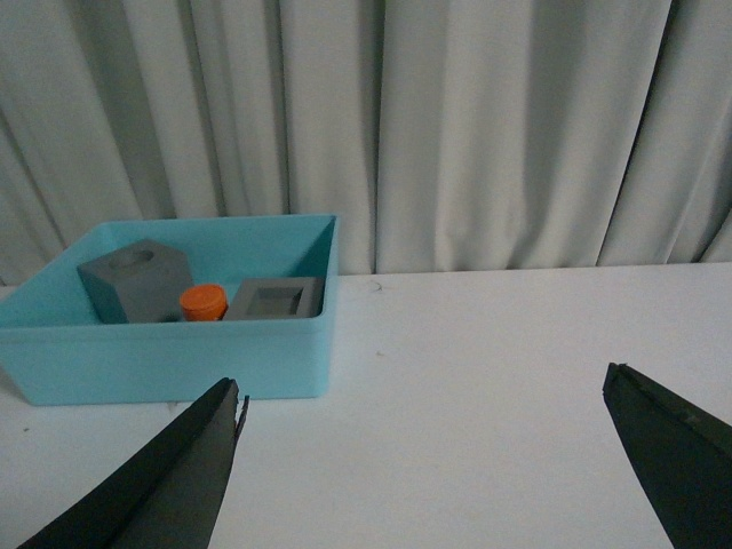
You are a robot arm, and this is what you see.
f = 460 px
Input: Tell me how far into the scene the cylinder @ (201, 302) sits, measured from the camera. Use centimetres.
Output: around 45.2 cm
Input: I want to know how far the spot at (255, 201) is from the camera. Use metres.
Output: around 0.583 m
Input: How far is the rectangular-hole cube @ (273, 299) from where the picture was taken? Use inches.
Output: around 18.4 in
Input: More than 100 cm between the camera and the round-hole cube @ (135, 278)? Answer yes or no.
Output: no
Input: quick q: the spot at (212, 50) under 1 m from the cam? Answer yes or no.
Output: yes
